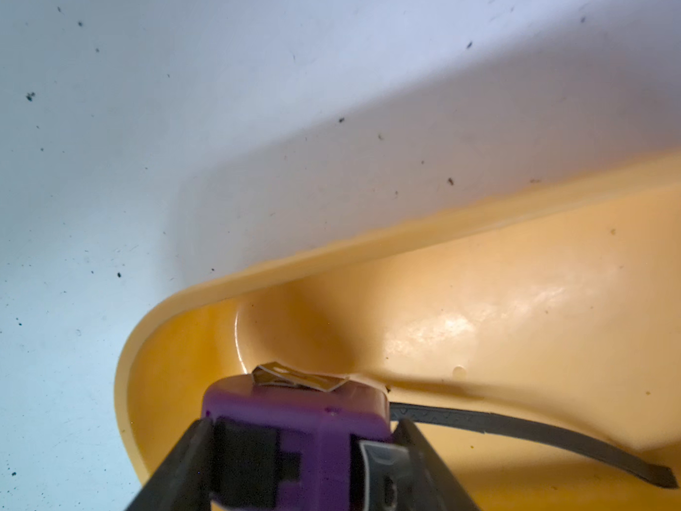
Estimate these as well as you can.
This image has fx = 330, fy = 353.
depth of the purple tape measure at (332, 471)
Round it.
8 cm

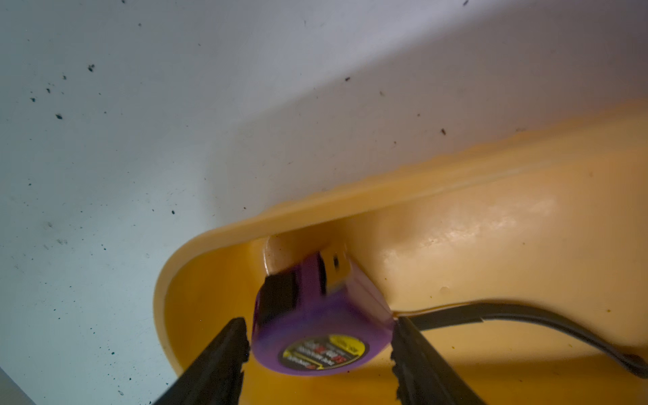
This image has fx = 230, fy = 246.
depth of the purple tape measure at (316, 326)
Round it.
10 cm

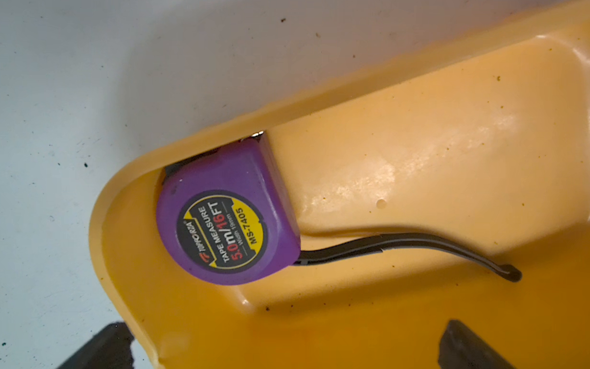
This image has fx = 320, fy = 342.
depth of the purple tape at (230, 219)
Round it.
16 cm

